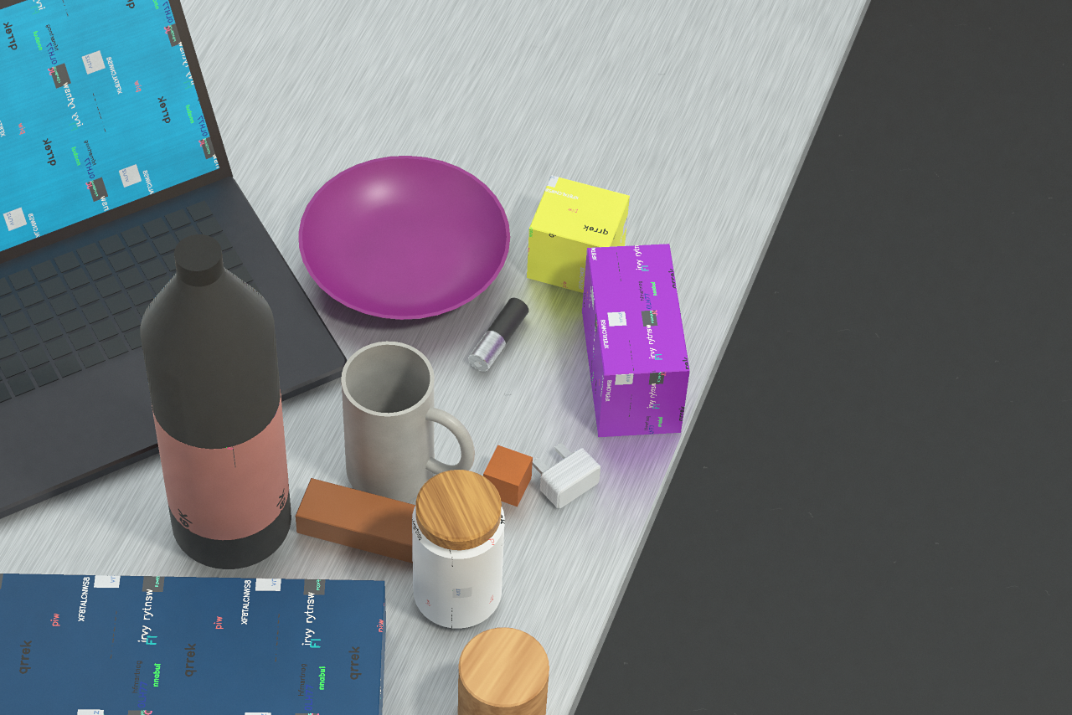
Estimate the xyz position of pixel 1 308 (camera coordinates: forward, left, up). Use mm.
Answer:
(1859, 415, 38)

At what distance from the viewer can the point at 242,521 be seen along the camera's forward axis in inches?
66.68

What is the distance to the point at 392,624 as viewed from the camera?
67.65 inches

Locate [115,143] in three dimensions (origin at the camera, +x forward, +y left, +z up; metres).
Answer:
(1.897, 0.333, 0.169)

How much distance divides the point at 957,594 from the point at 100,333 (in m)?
1.125

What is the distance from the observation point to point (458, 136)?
1.999 meters

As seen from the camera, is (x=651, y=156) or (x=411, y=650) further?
(x=651, y=156)

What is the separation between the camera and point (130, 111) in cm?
189.5

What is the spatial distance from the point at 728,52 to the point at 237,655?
737 millimetres

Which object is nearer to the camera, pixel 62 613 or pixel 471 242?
pixel 62 613

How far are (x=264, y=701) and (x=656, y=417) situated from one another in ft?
1.261

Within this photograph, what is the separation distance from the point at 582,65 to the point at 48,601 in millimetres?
691

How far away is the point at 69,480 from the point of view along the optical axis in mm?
1769

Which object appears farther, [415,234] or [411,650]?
[415,234]

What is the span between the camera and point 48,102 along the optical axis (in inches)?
73.37

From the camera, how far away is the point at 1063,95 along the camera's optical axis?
3.045 meters

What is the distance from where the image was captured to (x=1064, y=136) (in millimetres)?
3002
